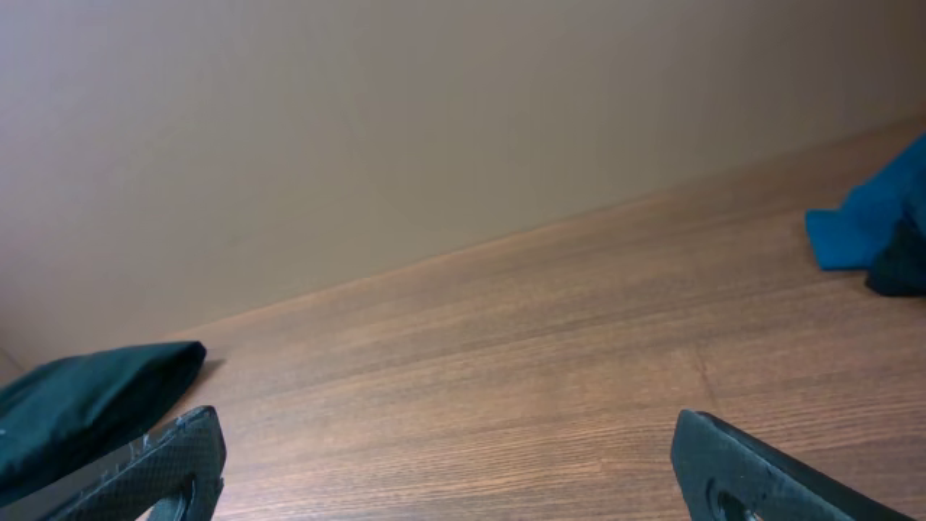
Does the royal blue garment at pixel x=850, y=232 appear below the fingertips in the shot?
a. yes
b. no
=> b. no
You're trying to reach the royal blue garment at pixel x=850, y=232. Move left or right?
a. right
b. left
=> a. right
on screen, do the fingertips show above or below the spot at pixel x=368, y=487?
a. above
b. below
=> a. above
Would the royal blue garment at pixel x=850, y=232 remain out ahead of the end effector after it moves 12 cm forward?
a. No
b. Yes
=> b. Yes
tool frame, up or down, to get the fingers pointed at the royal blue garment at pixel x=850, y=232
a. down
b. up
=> a. down
